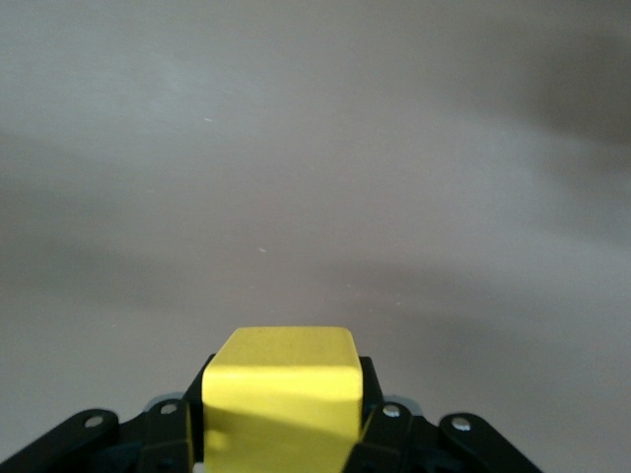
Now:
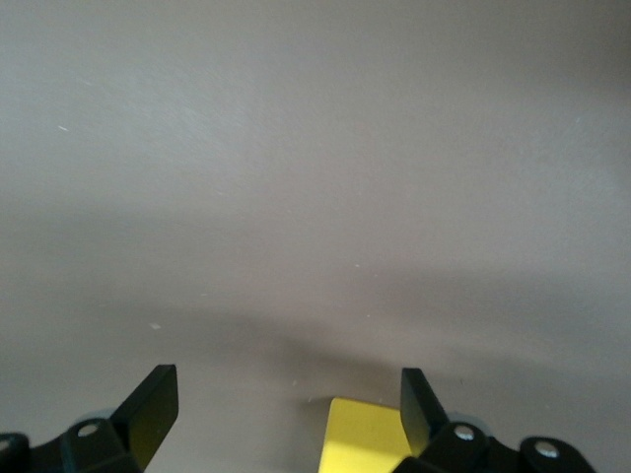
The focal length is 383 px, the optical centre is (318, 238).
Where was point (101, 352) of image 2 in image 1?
[222, 267]
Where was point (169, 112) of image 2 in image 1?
[282, 116]
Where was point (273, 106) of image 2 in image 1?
[348, 118]
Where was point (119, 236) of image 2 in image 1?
[242, 192]
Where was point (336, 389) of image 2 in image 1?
[373, 288]
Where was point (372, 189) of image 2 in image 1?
[403, 171]
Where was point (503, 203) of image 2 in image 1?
[474, 182]
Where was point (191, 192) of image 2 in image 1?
[293, 166]
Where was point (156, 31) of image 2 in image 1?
[277, 64]
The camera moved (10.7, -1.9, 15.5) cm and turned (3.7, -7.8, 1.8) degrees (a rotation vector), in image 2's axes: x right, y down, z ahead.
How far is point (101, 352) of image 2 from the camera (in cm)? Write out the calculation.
Same point in image 1: (222, 267)
Lens distortion: small
Corrected for the turn = (222, 267) rotated by (-3.7, 7.8, -1.8) degrees = (277, 293)
Parallax in x = 277 − 101 = 176 px
Pixels from centre = 277 − 318 = -41 px
Depth = (focal length × move right − pixels from centre × move ahead) ÷ parallax = (383 × 10.7 − (-41) × 15.5) ÷ 176 = (4098.1 − (-635.5)) ÷ 176 = 4733.6 ÷ 176 = 26.9 cm
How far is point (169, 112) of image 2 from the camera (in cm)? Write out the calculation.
Same point in image 1: (282, 116)
Lens distortion: small
Corrected for the turn = (282, 116) rotated by (-3.7, 7.8, -1.8) degrees = (331, 144)
Parallax in x = 331 − 169 = 162 px
Pixels from centre = 331 − 318 = 13 px
Depth = (focal length × move right − pixels from centre × move ahead) ÷ parallax = (383 × 10.7 − 13 × 15.5) ÷ 162 = (4098.1 − 201.5) ÷ 162 = 3896.6 ÷ 162 = 24.1 cm
